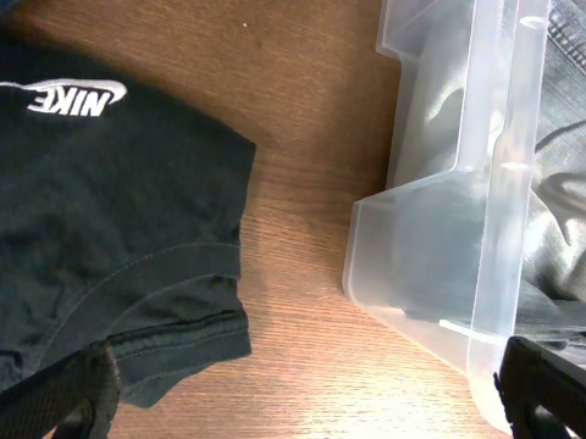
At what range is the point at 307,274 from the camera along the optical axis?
25.1 cm

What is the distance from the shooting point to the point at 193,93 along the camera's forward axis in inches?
9.05

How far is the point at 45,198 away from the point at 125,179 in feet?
0.11

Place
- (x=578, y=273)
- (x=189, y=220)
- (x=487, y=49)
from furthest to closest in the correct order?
(x=578, y=273) → (x=189, y=220) → (x=487, y=49)

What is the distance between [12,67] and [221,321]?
150 millimetres

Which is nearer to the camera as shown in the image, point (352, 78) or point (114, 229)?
point (114, 229)

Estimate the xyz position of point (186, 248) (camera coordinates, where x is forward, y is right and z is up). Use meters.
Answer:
(0.198, -0.052, -0.014)

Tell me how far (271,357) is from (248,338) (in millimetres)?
32

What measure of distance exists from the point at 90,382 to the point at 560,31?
30.7cm

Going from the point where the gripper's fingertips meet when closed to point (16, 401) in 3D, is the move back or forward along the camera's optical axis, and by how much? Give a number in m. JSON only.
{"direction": "back", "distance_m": 0.028}

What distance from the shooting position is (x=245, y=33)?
240mm

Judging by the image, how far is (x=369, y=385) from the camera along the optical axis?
0.27 meters

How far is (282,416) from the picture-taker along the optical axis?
24.5 cm

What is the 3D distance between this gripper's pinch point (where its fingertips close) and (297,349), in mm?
161

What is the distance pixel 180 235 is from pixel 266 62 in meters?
0.12

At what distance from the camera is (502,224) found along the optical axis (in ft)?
0.38

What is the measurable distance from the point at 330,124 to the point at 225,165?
8.0cm

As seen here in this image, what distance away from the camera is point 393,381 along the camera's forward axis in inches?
10.69

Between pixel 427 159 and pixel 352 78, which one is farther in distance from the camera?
pixel 352 78

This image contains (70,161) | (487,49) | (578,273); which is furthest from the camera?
(578,273)

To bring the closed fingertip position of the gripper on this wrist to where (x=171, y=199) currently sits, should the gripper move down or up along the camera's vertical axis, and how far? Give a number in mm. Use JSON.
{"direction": "up", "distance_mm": 44}

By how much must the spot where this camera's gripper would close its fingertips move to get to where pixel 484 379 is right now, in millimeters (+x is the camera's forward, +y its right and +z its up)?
(22, 54, -15)

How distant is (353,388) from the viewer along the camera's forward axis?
26.1 centimetres

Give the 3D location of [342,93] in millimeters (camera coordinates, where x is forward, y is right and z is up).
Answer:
(261, 33, 83)

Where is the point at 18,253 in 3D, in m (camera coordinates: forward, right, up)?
(0.171, -0.115, -0.014)

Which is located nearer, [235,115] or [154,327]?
[154,327]

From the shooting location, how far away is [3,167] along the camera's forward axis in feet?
0.56
